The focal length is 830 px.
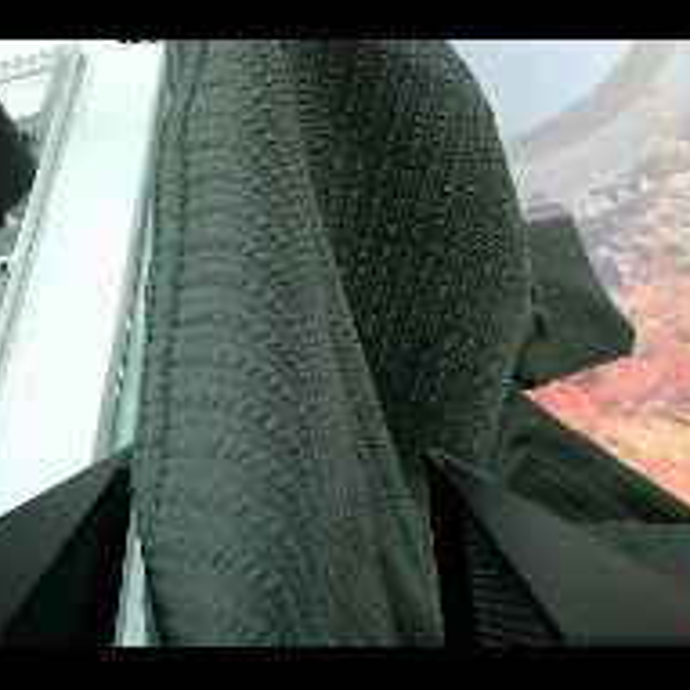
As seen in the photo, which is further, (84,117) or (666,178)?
(84,117)

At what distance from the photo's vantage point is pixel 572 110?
1.843 feet

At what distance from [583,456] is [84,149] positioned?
502mm

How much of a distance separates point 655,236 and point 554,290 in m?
0.077

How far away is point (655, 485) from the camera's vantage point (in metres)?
0.360

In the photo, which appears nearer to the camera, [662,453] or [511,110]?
[662,453]

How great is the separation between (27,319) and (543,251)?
345mm

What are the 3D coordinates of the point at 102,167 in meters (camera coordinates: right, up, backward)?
(-0.196, 0.144, -0.666)

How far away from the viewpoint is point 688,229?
468mm

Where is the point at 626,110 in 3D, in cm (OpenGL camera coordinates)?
(17.6, 14.7, -54.7)

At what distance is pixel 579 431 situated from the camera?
0.401m

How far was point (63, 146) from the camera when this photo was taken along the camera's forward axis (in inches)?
27.58

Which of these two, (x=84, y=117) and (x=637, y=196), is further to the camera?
(x=84, y=117)

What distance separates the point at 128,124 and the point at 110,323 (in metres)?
0.237

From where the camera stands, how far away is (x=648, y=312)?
438mm

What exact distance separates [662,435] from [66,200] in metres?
0.474

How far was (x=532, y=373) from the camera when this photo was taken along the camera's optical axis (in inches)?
16.50

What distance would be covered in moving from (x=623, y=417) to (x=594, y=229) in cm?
13.1

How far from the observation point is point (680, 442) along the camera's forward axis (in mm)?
385

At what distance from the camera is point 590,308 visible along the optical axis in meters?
0.429

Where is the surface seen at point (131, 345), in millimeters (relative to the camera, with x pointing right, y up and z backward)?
(-137, 0, -523)
